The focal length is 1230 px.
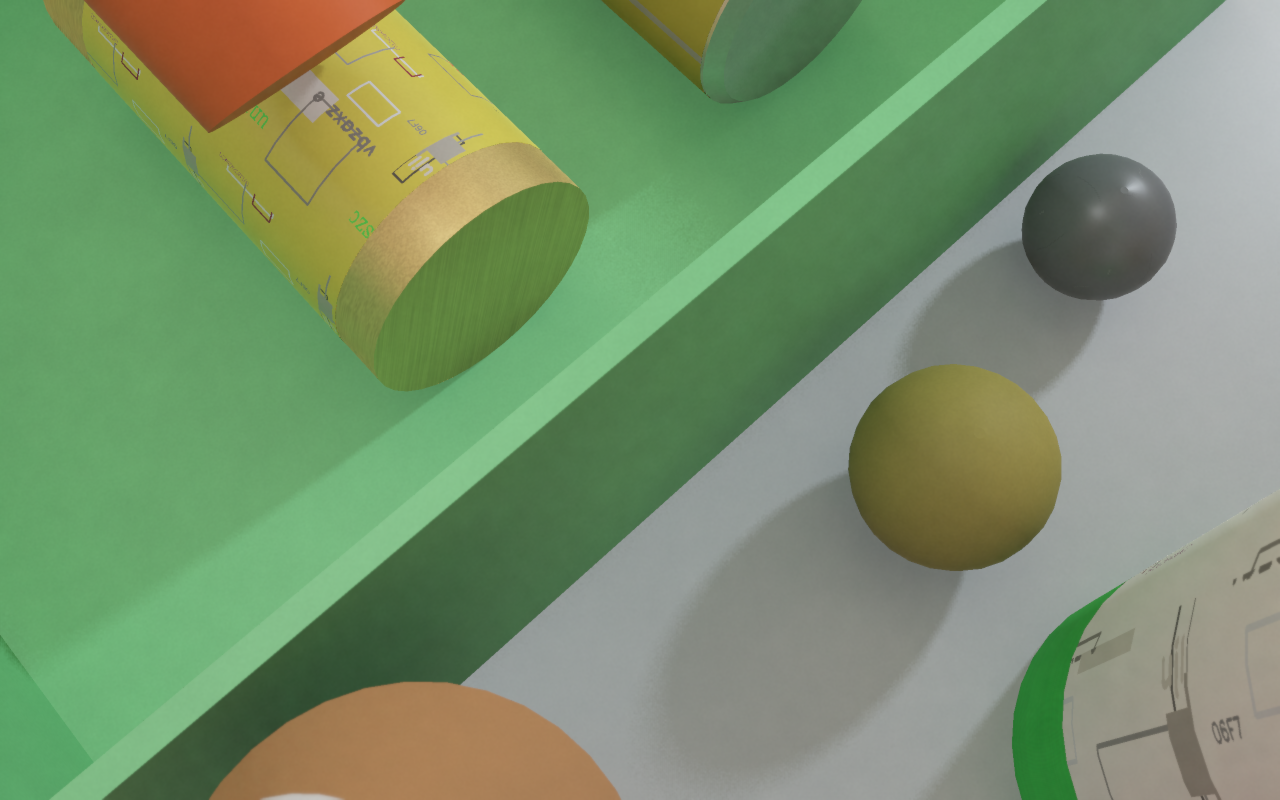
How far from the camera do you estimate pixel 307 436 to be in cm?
33.4

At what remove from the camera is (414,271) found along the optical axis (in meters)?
0.278

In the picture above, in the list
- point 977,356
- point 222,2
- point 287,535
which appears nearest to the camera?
point 222,2

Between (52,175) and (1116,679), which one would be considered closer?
(1116,679)

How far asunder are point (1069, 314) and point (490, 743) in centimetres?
24.6

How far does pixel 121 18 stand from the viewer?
0.245 metres

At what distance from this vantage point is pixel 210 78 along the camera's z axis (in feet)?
0.807

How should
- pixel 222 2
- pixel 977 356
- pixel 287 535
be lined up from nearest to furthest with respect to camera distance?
pixel 222 2 < pixel 287 535 < pixel 977 356

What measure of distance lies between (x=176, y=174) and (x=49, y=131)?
4.3 centimetres

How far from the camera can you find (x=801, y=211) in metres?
0.228

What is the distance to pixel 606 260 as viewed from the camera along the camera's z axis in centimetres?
35.3

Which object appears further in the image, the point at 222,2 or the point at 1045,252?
the point at 1045,252

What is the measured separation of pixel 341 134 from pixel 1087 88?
19.8 cm

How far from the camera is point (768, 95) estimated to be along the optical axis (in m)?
0.373

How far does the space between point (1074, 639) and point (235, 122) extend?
23.3 centimetres

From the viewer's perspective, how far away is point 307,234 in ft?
0.956

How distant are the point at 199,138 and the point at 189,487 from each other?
0.302ft

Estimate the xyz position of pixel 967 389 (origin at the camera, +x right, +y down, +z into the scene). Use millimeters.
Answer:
(77, -2, 290)

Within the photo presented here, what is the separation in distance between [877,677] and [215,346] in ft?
0.659

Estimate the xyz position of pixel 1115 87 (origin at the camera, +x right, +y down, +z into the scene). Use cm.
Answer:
(14.0, -9.2, 36.2)

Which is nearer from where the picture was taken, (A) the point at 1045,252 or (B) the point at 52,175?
(A) the point at 1045,252

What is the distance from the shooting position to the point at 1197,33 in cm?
38.5

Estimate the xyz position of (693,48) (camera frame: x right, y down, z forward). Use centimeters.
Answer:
(1.4, -9.4, 32.9)
